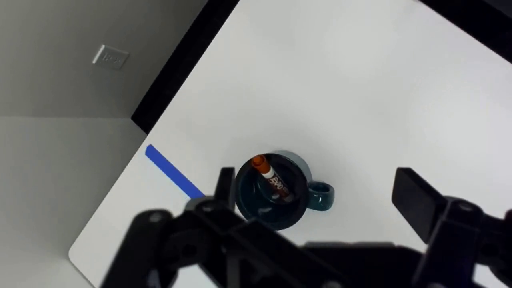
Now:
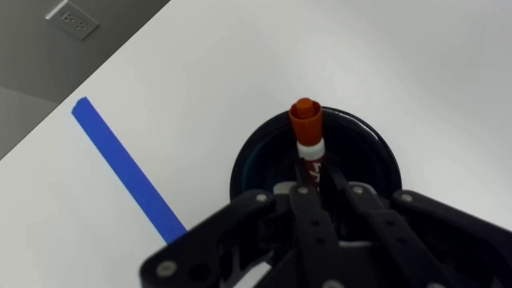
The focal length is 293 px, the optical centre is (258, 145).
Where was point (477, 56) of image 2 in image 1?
[364, 93]
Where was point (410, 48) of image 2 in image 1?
[326, 92]
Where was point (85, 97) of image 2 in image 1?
[150, 144]
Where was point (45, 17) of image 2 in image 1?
[92, 61]
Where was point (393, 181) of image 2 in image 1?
[304, 181]
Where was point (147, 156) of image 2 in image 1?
[191, 173]
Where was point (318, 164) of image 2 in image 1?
[273, 178]
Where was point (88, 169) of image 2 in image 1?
[161, 184]
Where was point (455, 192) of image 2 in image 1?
[358, 172]
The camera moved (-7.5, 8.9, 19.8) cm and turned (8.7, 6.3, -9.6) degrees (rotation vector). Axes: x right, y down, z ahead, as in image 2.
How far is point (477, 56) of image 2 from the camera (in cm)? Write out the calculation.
Same point in image 1: (364, 93)
Lens distortion: small
Corrected for the turn = (364, 93) rotated by (-8.7, -6.3, 9.6) degrees = (331, 154)
Parallax in x = 331 − 477 = -146 px
Pixels from centre = 331 − 258 = 73 px
Depth = (focal length × move right − pixels from centre × move ahead) / parallax = (293 × (-7.5) − 73 × 19.8) / (-146) = (-2197.5 − 1445.4) / (-146) = -3642.9 / (-146) = 25.0 cm
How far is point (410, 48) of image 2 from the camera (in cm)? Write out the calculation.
Same point in image 1: (326, 92)
Lens distortion: small
Corrected for the turn = (326, 92) rotated by (-8.7, -6.3, 9.6) degrees = (296, 146)
Parallax in x = 296 − 410 = -114 px
Pixels from centre = 296 − 258 = 38 px
Depth = (focal length × move right − pixels from centre × move ahead) / parallax = (293 × (-7.5) − 38 × 19.8) / (-114) = (-2197.5 − 752.4) / (-114) = -2949.9 / (-114) = 25.9 cm
